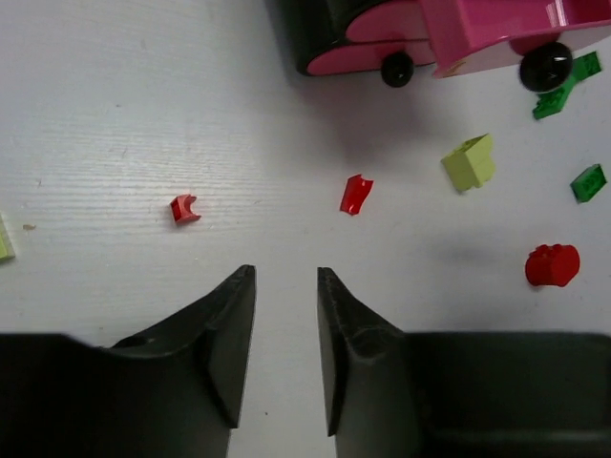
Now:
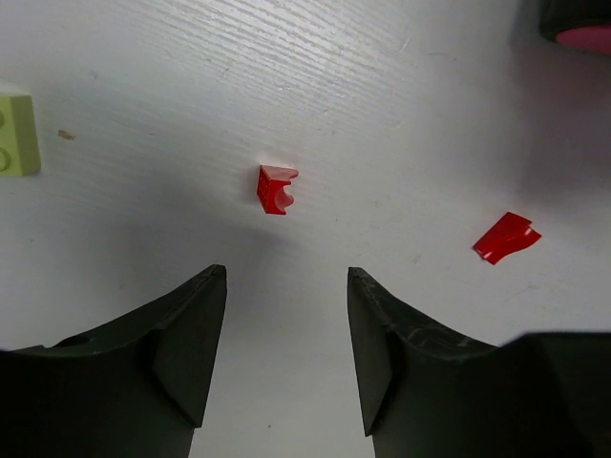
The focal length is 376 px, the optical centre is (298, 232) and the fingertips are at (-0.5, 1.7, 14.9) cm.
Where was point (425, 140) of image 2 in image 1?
[268, 153]
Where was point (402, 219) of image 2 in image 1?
[281, 207]
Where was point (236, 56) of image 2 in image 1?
[128, 143]
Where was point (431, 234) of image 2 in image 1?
[306, 210]
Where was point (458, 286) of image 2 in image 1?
[347, 240]
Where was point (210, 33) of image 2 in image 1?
[107, 135]
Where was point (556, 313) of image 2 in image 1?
[426, 234]
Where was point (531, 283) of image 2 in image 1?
[395, 220]
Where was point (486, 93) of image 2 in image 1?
[290, 114]
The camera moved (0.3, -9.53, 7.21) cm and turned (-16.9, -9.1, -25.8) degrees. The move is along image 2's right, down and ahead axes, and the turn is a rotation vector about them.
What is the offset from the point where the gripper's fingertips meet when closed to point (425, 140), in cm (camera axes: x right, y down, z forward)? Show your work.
In image 1: (268, 153)
Lens distortion: small
With the camera's turn undone = (268, 153) rotated by (16.9, 9.1, 25.8) degrees = (395, 36)
Disparity in y = 36 - 140 = -104 px
Pixels from centre = 36 - 232 = -196 px
Depth = (focal length * move down - pixels from centre * move ahead) / disparity = (376 * (-9.53) - (-196) * 7.21) / (-104) = (-3583.28 - (-1413.16)) / (-104) = -2170.12 / (-104) = 20.9 cm
Right of the camera = (x - centre x) * depth / focal length = (425 - 298) * 20.9 / 376 = 7.1 cm
Down from the camera = (y - centre y) * depth / focal length = (140 - 232) * 20.9 / 376 = -5.1 cm
Offset = (right, down, depth) - fingertips = (7.1, -5.1, 20.9) - (-0.5, 1.7, 14.9) = (7.6, -6.8, 6.0) cm
Between the fingers? no
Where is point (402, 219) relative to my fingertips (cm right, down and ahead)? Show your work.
In image 1: (281, 207)
Lens distortion: small
With the camera's turn undone = (281, 207) rotated by (16.9, 9.1, 25.8) degrees = (380, 101)
Disparity in y = 101 - 219 = -118 px
Pixels from centre = 101 - 232 = -131 px
Depth = (focal length * move down - pixels from centre * move ahead) / disparity = (376 * (-9.53) - (-131) * 7.21) / (-118) = (-3583.28 - (-944.51)) / (-118) = -2638.77 / (-118) = 22.4 cm
Right of the camera = (x - centre x) * depth / focal length = (402 - 298) * 22.4 / 376 = 6.2 cm
Down from the camera = (y - centre y) * depth / focal length = (219 - 232) * 22.4 / 376 = -0.8 cm
Offset = (right, down, depth) - fingertips = (6.2, -0.8, 22.4) - (-0.5, 1.7, 14.9) = (6.7, -2.5, 7.5) cm
Between the fingers? no
